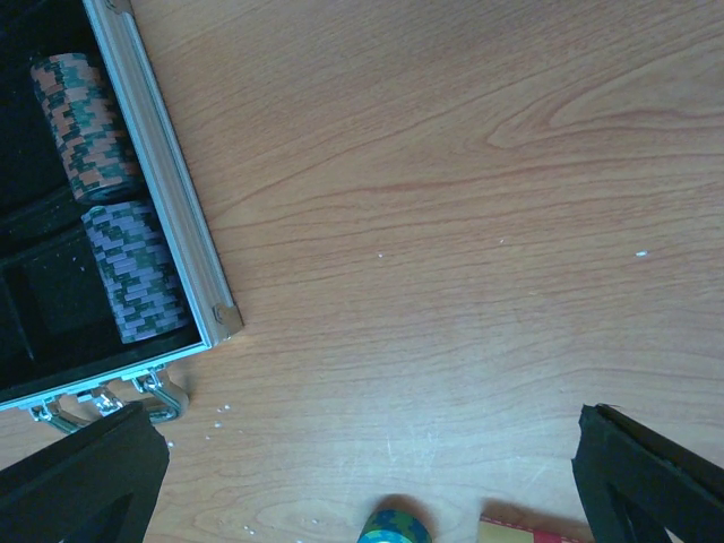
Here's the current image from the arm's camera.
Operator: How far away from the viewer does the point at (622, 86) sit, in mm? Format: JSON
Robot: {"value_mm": 179}
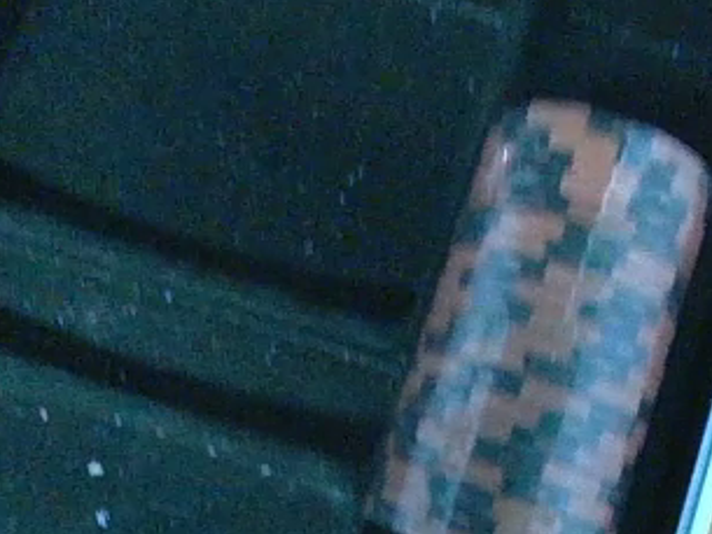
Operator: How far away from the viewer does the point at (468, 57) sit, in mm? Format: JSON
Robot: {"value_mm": 181}
